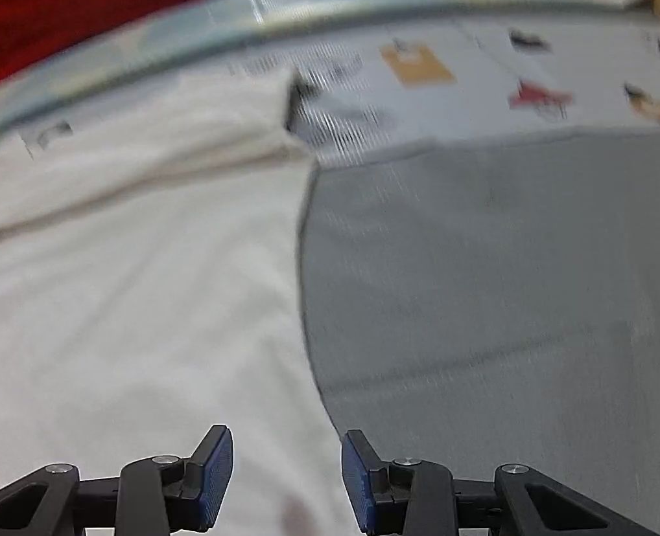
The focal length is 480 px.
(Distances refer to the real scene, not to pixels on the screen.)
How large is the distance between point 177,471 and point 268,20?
743 mm

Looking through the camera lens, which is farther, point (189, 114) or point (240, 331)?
point (189, 114)

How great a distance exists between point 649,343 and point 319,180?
261 mm

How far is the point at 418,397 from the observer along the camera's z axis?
237 millimetres

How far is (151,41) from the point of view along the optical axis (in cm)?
72.4

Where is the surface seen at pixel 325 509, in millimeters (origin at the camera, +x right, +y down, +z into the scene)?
(-1, 108, 199)

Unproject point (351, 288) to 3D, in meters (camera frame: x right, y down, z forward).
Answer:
(0.013, 0.012, 0.292)

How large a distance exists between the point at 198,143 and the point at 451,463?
333 millimetres

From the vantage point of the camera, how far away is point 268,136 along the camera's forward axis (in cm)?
39.9

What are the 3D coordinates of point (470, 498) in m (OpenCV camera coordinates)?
(0.027, 0.042, 0.081)

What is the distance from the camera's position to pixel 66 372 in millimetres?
269

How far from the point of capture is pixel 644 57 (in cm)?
51.1

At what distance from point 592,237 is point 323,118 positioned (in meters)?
0.263

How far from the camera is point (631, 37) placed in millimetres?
566

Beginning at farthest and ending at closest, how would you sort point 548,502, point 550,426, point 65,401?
point 65,401 → point 550,426 → point 548,502

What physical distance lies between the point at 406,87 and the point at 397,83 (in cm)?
1.3

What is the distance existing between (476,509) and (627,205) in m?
0.324

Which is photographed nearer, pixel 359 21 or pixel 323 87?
pixel 323 87

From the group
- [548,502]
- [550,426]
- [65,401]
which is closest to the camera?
[548,502]

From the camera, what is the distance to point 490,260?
0.968 ft

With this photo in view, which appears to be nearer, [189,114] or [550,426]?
[550,426]

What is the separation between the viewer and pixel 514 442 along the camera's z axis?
211mm

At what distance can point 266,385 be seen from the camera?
249 mm
